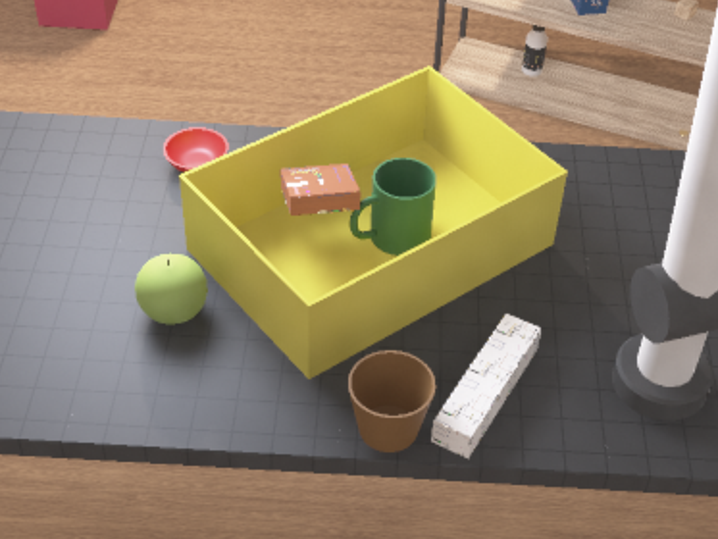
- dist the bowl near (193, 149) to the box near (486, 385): 1.8 feet.
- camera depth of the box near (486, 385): 4.3 feet.
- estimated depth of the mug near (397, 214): 4.8 feet.
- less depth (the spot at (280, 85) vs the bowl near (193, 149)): The bowl near (193, 149).
